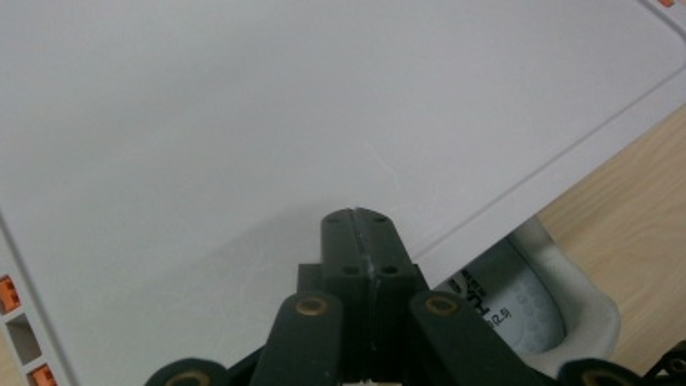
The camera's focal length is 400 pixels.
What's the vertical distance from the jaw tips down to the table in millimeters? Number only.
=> 166
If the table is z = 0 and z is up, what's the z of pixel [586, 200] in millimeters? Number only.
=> 0
